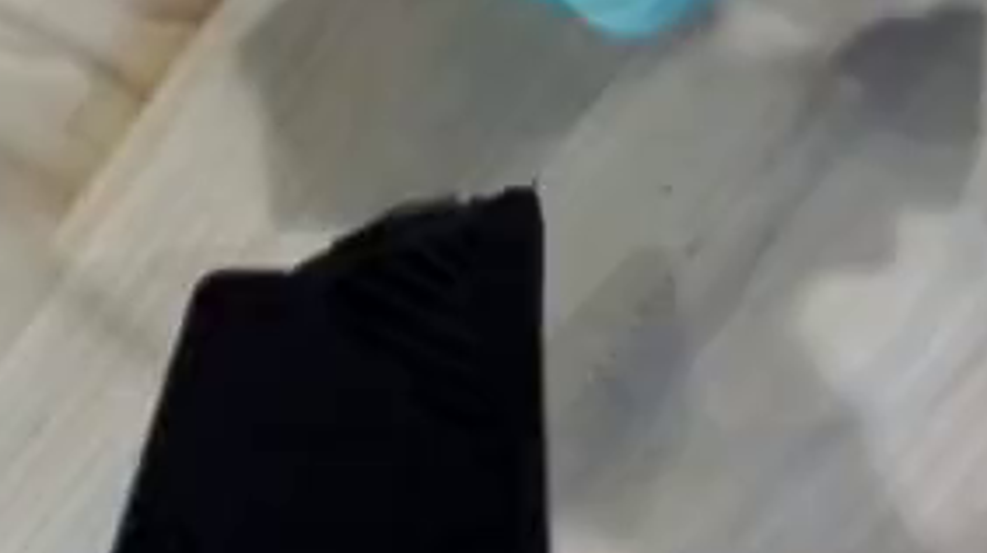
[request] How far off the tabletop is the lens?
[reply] Approx. 32.7cm
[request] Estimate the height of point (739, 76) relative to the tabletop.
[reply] Approx. 0.0cm
